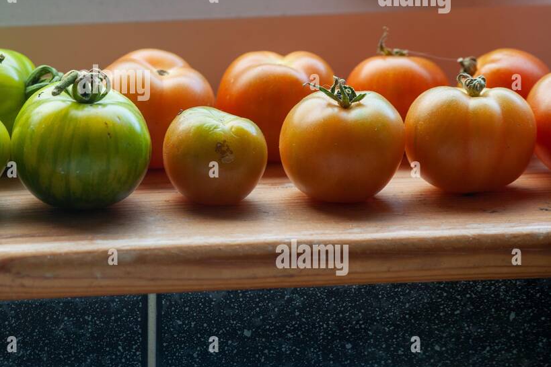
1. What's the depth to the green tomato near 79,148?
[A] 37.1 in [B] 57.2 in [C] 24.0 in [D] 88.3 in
[C]
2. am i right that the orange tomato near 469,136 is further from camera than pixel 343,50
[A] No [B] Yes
[A]
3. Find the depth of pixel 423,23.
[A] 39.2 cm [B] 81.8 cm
[B]
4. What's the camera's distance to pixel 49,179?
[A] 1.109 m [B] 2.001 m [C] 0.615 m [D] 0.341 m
[C]
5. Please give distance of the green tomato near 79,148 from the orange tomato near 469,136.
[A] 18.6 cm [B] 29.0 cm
[A]
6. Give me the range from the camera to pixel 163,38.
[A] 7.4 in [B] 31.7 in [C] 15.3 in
[B]
